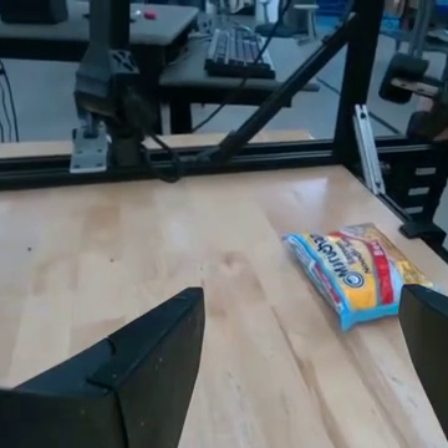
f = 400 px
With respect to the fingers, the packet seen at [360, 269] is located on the right.
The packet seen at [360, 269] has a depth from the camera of 400 mm.
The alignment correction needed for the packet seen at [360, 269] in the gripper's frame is 86 mm to the right and 120 mm down.
